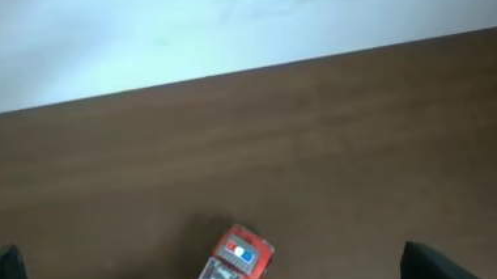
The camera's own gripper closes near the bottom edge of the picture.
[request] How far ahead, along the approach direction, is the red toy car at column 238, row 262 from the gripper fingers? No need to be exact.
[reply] roughly 10 inches
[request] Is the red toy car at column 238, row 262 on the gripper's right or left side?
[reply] right
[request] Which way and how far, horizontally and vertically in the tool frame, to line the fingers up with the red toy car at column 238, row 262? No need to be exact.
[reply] right by 1 inch, down by 10 inches
